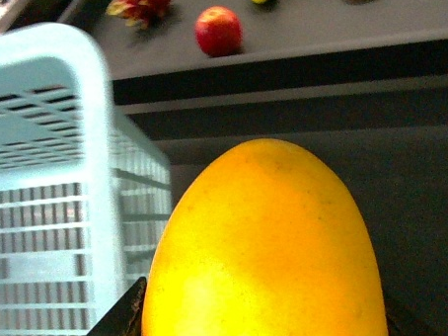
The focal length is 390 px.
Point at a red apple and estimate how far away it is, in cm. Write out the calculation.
Pixel: (218, 30)
Edges: (194, 31), (242, 31)
Span in the image = 242 - 194 = 48 px
Physical span ≈ 9.3 cm
Depth = focal length × physical span / span in the image = 390 × 9.3 / 48 = 75.6 cm
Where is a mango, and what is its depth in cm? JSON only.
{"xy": [265, 303], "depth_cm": 6.6}
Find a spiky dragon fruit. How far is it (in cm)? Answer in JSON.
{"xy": [140, 1], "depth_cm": 93.7}
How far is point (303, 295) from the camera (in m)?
0.067
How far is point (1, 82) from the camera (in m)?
0.228
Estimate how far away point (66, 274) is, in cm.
42.7
